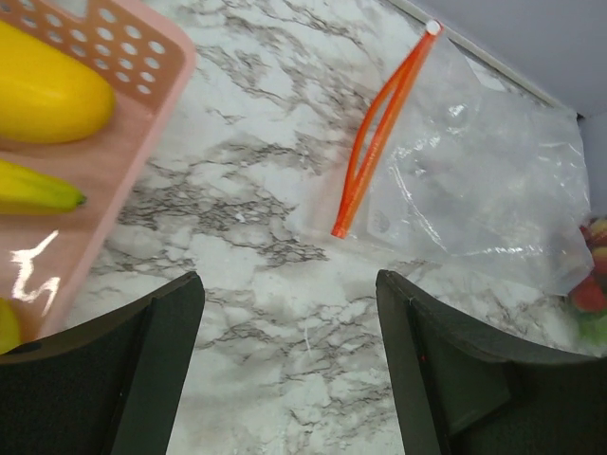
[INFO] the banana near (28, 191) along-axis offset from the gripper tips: 2.0 in
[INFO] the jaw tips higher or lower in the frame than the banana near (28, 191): lower
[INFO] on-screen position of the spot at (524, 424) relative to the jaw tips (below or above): below
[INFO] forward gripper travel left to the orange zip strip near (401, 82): 10.2 in
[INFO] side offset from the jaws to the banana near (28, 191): 5.1 in to the left
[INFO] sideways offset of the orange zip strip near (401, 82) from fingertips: 4.0 in to the right
